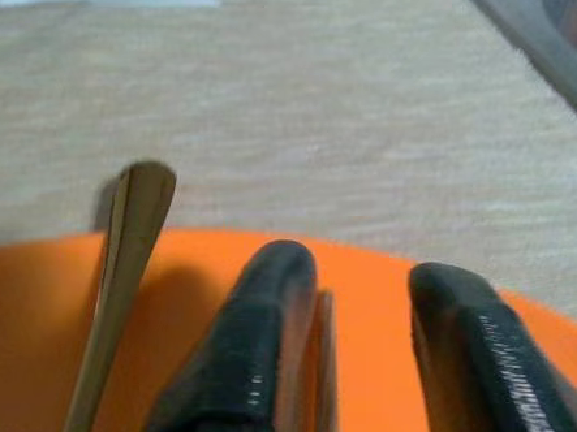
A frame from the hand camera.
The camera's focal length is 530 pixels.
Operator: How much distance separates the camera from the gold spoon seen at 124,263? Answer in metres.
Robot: Approx. 0.155 metres
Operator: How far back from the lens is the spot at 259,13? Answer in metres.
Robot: Approx. 0.302 metres
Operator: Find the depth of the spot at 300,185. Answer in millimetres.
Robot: Approx. 202 millimetres
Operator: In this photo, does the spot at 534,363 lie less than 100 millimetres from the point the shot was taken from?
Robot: Yes
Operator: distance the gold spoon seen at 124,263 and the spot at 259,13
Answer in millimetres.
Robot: Approx. 198 millimetres
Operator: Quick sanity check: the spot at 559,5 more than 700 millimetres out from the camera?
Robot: No
